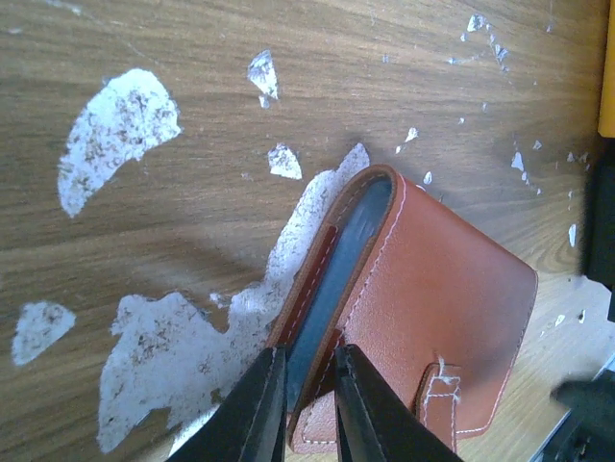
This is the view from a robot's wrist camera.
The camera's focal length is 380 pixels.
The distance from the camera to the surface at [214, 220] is 3.1 in.
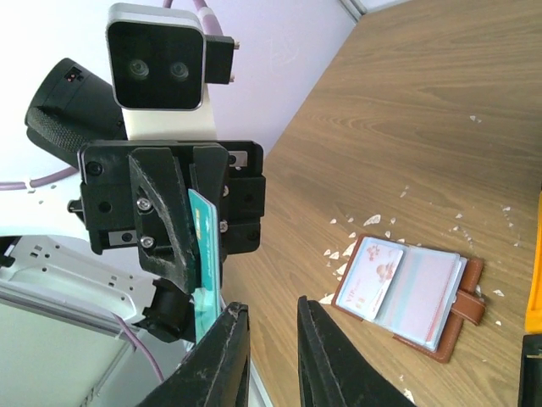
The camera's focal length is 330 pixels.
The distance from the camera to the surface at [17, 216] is 12.8 in.
